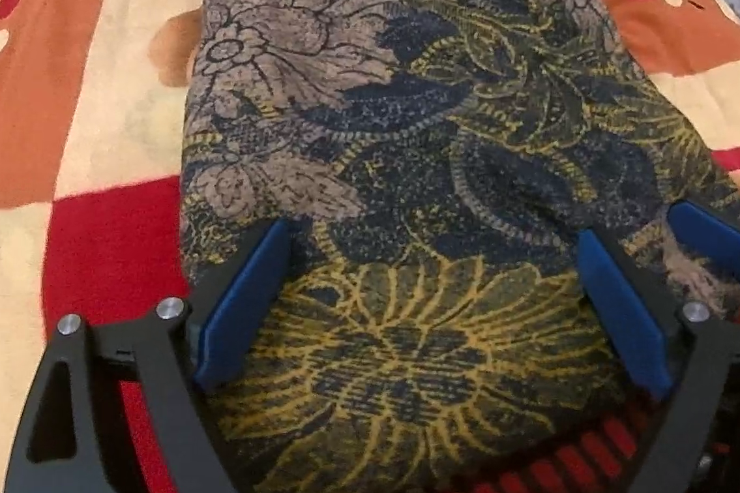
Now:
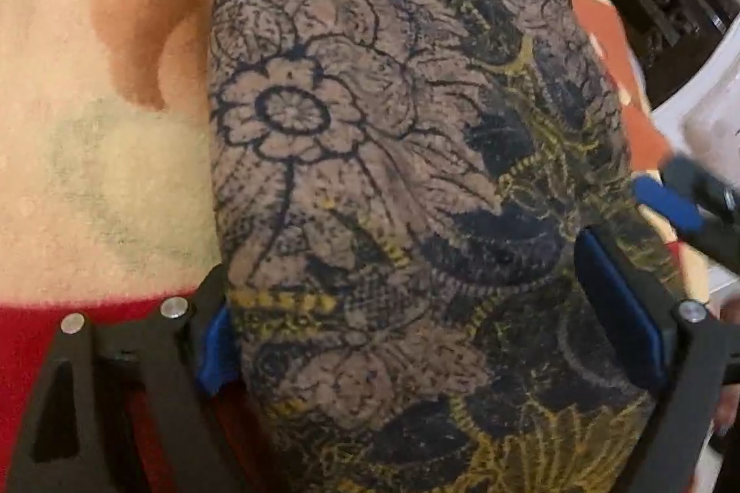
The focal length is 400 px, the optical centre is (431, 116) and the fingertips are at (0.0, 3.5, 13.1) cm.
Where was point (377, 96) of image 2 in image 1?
[295, 33]
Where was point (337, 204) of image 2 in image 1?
[234, 87]
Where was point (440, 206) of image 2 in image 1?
[338, 88]
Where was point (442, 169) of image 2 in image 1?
[346, 65]
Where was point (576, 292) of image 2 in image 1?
[465, 135]
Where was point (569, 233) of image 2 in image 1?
[490, 93]
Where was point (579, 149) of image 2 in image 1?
[529, 30]
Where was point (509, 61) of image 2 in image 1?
out of view
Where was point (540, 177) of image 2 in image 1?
[458, 55]
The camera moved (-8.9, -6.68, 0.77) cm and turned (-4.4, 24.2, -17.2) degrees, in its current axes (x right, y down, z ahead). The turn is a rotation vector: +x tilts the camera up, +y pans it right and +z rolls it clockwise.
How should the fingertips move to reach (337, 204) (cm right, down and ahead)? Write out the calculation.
Same point in image 1: (234, 87)
Lens distortion: too large to triangulate
Estimated depth ≈ 8.5 cm
Right of the camera = (x - centre x) · depth / focal length = (337 - 431) · 8.5 / 400 = -2.0 cm
Down from the camera = (y - centre y) · depth / focal length = (204 - 116) · 8.5 / 400 = 1.9 cm
From the fingertips = (right, down, depth) - fingertips = (-2.0, 1.9, 8.5) - (0.0, 3.5, 13.1) = (-2.0, -1.6, -4.6) cm
Between the fingers? no
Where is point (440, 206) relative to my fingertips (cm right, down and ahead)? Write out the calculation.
Same point in image 1: (338, 88)
Lens distortion: small
Without the rotation = (338, 88) rotated by (4.4, -24.2, 17.2) degrees = (149, -14)
Disparity in x = 149 - 440 = -291 px
Pixels from centre = 149 - 431 = -282 px
Depth = (focal length · move right - pixels from centre · move ahead) / disparity = (400 · (-8.9) - (-282) · 0.77) / (-291) = (-3560 - (-217.14)) / (-291) = -3342.86 / (-291) = 11.5 cm
Right of the camera = (x - centre x) · depth / focal length = (440 - 431) · 11.5 / 400 = 0.3 cm
Down from the camera = (y - centre y) · depth / focal length = (206 - 116) · 11.5 / 400 = 2.6 cm
From the fingertips = (right, down, depth) - fingertips = (0.3, 2.6, 11.5) - (0.0, 3.5, 13.1) = (0.3, -0.9, -1.6) cm
Between the fingers? maybe
